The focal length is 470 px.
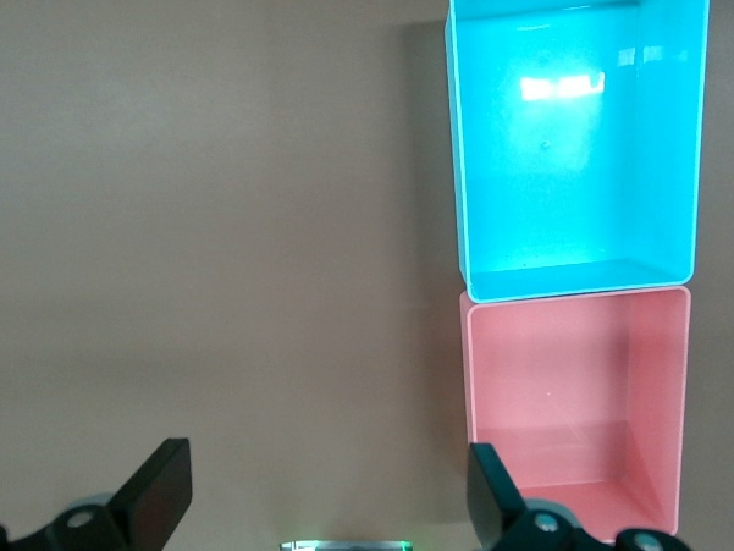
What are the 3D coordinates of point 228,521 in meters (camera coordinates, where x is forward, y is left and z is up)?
(0.683, 0.202, -0.360)

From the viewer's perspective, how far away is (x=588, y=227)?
1.921ft

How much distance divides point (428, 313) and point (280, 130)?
0.959 feet

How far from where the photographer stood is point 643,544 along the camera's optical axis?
9.5cm

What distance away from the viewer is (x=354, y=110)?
561 mm

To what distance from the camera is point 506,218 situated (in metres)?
0.586

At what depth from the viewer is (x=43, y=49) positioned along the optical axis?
0.551m

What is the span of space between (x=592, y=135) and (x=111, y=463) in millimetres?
777

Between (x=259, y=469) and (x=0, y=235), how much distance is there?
461 millimetres

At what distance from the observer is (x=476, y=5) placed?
19.96 inches

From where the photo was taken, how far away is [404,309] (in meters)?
0.612

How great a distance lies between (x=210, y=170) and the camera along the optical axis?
57.8 cm

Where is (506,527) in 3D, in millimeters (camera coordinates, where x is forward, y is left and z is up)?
(111, -33, -60)

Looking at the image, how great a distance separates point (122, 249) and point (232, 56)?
27.6cm

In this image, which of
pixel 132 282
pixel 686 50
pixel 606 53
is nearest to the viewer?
pixel 686 50

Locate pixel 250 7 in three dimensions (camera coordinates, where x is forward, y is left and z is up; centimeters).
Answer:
(53.9, 13.3, 30.6)

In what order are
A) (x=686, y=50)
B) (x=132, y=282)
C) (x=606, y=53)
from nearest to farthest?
(x=686, y=50), (x=606, y=53), (x=132, y=282)

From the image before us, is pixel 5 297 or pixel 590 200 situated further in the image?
pixel 5 297

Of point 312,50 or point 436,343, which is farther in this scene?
point 436,343

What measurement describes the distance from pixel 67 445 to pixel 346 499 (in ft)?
1.324

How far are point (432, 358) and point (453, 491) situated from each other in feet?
0.674

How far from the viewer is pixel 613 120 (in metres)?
0.559

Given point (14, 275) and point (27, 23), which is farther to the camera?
point (14, 275)
